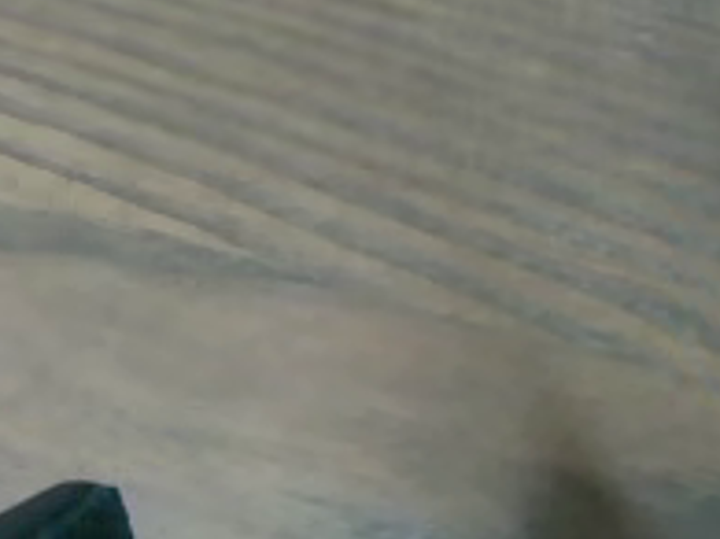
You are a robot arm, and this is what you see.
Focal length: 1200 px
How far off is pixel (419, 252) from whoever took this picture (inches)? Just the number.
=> 8.3
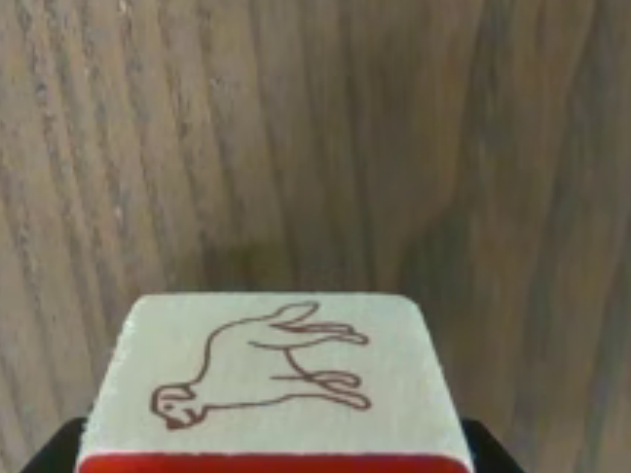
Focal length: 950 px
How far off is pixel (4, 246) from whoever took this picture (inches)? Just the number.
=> 4.2
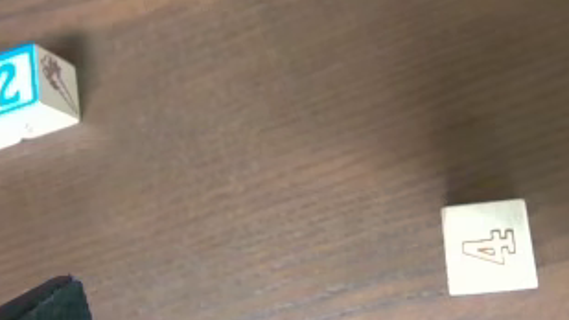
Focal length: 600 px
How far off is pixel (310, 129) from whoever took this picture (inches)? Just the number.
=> 10.3
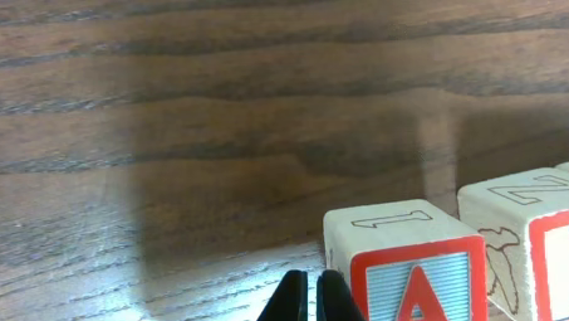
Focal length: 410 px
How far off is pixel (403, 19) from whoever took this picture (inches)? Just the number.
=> 4.1
